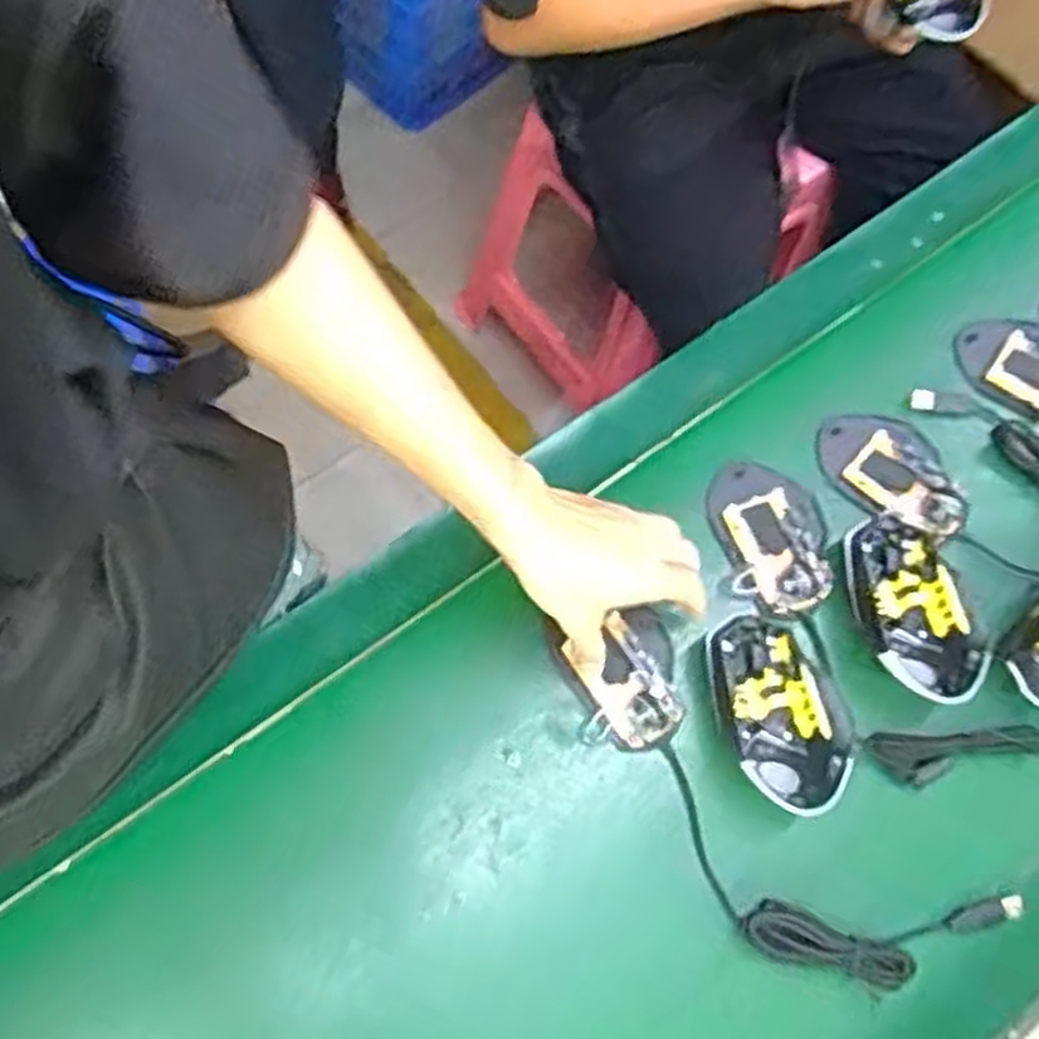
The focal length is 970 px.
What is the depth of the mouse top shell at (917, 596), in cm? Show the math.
Opposite edges: (868, 518), (960, 704)
True size ≈ 13.4 cm
Size in the image = √((960 - 868)² + (704 - 518)²) = 208 px
Depth = focal length × true size / size in the image = 970 × 13.4 / 208 = 62.5 cm
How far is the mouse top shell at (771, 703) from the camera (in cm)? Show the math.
Opposite edges: (732, 617), (828, 810)
True size ≈ 13.5 cm
Size in the image = √((828 - 732)² + (810 - 617)²) = 216 px
Depth = focal length × true size / size in the image = 970 × 13.5 / 216 = 60.6 cm
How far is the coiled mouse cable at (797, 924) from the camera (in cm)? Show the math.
Opposite edges: (658, 749), (1023, 909)
True size ≈ 23.6 cm
Size in the image = √((1023 - 658)² + (909 - 749)²) = 399 px
Depth = focal length × true size / size in the image = 970 × 23.6 / 399 = 57.4 cm
